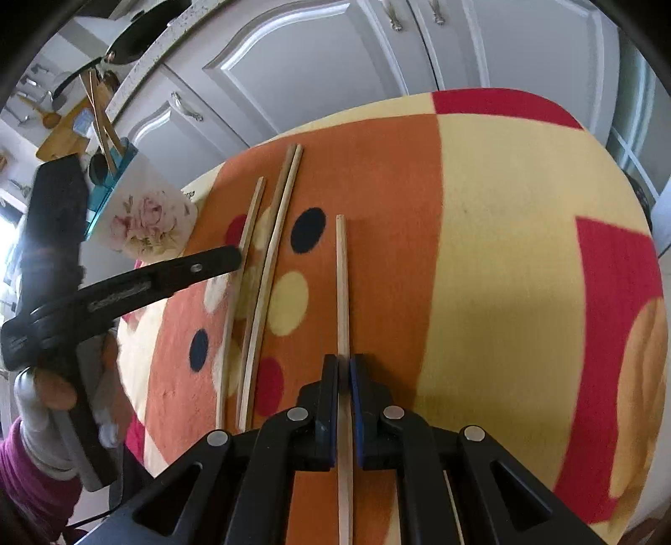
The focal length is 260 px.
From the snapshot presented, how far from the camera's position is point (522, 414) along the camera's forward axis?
84 millimetres

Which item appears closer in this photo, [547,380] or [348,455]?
[547,380]

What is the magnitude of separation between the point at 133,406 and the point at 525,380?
363 mm

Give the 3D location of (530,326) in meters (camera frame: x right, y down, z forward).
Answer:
(0.089, 0.014, 0.095)

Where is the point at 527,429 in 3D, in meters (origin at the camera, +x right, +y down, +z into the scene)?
(0.084, 0.059, 0.080)

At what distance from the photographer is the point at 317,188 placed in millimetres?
183

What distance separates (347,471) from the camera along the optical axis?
0.348 feet

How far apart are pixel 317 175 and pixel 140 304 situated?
157mm

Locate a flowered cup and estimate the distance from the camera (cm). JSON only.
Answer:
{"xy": [149, 221], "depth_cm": 20.3}

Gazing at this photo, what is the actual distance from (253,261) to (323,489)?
0.159 metres

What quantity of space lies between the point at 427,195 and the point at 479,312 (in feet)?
0.250

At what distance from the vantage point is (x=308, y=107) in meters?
0.415

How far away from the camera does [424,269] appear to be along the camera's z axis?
0.418 feet

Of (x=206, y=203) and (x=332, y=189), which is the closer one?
(x=332, y=189)

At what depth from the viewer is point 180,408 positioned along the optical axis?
0.174 m

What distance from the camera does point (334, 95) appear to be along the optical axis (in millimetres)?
385

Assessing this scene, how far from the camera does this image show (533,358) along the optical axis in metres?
0.090

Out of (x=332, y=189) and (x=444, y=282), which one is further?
(x=332, y=189)
